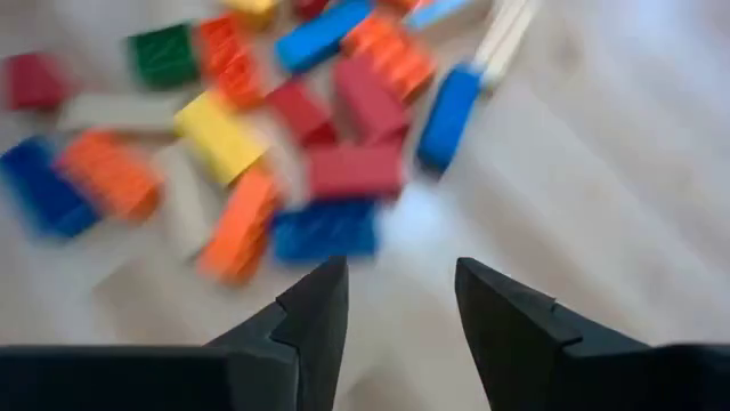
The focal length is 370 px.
Determine whether the gripper is lined up with the red block seen at (308, 119) to a tolerance of 30 mm. Format: JSON

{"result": false}

Determine whether the gripper is lined up with the yellow block seen at (229, 146) to a tolerance of 40 mm. Format: JSON

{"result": false}

How big is the gap between the gripper tips and the orange brick seen at (103, 166), in mm? No need to be exact. Format: JSON

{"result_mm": 226}

Does the blue block seen at (57, 207) lie left or right of the jaws? Format: JSON

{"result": "left"}

